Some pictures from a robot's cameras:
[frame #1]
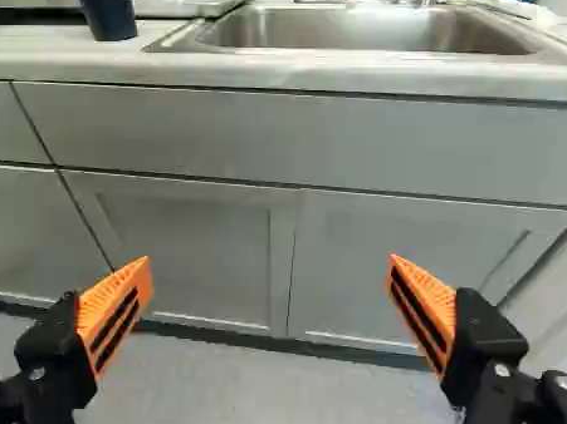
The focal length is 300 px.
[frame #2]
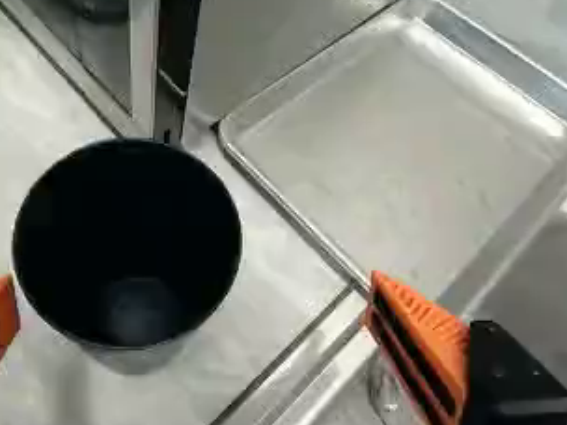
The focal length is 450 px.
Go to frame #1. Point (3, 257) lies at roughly 0.665m from the camera.
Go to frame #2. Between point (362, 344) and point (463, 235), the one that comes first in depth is point (362, 344).
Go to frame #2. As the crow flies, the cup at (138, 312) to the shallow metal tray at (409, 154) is 0.271m.
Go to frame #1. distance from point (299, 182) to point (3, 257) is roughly 0.738m
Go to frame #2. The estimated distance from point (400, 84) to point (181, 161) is 0.310m.
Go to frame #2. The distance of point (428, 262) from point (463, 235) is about 0.043m.
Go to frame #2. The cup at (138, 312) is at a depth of 0.271m.
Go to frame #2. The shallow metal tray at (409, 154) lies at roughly 0.415m from the camera.
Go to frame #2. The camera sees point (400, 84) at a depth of 0.450m.
